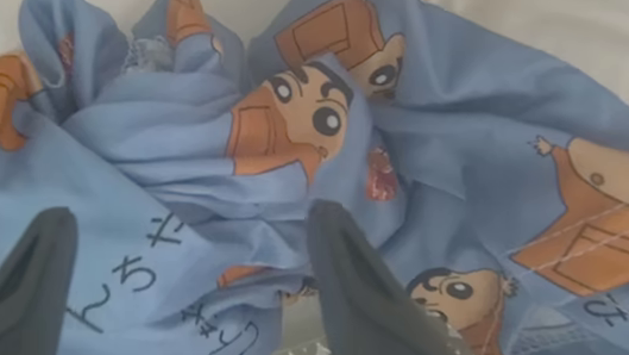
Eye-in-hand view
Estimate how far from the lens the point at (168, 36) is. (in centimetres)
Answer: 15.1 centimetres.
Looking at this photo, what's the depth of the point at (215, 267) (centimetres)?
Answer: 14.5 centimetres.
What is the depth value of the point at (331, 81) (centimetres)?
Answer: 16.0 centimetres.
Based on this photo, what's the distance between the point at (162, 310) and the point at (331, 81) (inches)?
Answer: 2.9 inches.
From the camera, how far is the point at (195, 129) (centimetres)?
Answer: 13.0 centimetres.
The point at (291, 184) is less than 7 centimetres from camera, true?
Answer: Nope.
